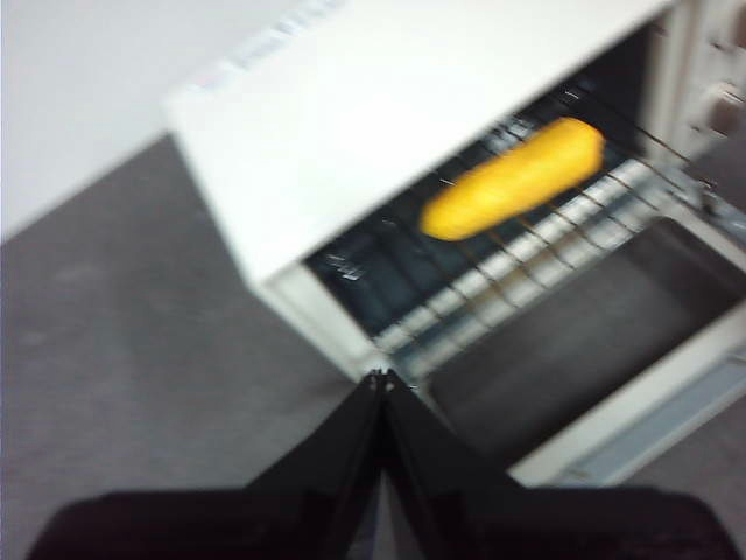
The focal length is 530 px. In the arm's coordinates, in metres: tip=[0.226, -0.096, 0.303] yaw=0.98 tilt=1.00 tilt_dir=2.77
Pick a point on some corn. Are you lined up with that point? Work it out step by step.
Corn: pixel (513, 176)
Spot straight below the gripper: below the image
Error right in the image ≈ 0.040 m
Error up in the image ≈ 0.190 m
Image right, in the arm's axes = (cos(yaw), sin(yaw)) = (cos(0.98), sin(0.98)) = (0.557, 0.830)
Image up, in the arm's axes = (-sin(yaw), cos(yaw)) = (-0.830, 0.557)
Move = error right * image right + error up * image up = 0.040 * (0.557, 0.830) + 0.190 * (-0.830, 0.557) = (-0.135, 0.139) m
Target = tip + move = (0.226, -0.096) + (-0.135, 0.139) = (0.091, 0.043) m
Distance to move = sqrt((-0.135)^2 + 0.139^2) = 0.194 m
Lined up (within 0.02 m)? 0.194 >= 0.02, so no
